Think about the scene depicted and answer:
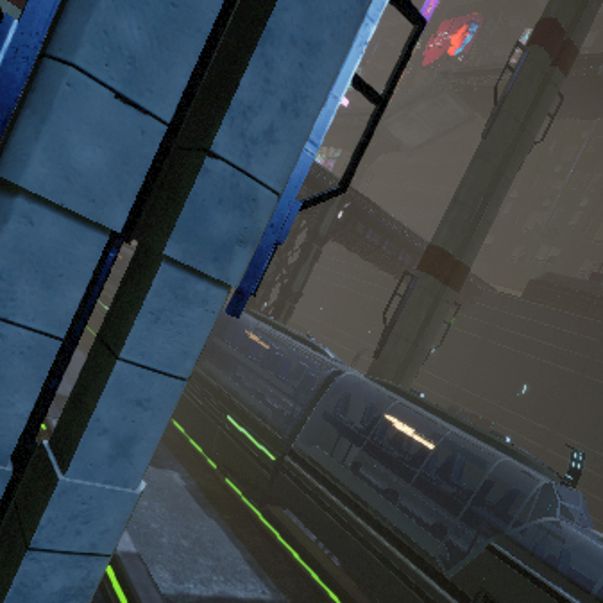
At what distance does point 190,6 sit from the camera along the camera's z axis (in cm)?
428

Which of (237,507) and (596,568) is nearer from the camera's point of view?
(237,507)

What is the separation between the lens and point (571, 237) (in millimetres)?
43857

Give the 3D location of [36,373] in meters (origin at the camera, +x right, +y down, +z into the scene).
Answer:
(-2.06, 0.56, 4.29)

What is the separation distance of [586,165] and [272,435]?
38.3 m

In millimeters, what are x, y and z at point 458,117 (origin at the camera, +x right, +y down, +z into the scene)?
(12880, -15045, 49720)

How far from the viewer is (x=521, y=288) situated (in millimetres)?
46517

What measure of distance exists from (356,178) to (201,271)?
2033 inches

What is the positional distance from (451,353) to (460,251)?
14408 millimetres

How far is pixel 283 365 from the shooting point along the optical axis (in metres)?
19.3

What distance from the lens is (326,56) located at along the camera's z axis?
501 cm

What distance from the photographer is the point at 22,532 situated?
186 inches

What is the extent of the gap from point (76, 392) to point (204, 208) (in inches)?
80.7

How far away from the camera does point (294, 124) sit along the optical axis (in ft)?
16.4

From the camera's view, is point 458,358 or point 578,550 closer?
point 578,550

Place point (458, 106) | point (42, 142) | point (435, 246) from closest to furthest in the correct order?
1. point (42, 142)
2. point (435, 246)
3. point (458, 106)

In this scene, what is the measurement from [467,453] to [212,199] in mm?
12699

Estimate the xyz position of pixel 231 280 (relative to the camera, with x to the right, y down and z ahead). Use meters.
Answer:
(-0.62, -0.17, 5.01)

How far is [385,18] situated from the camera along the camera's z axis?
76.3 meters

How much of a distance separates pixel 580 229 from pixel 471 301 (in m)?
13.9

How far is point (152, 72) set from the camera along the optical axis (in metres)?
4.23

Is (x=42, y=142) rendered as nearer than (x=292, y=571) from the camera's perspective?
Yes

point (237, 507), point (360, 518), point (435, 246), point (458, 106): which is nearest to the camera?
point (360, 518)
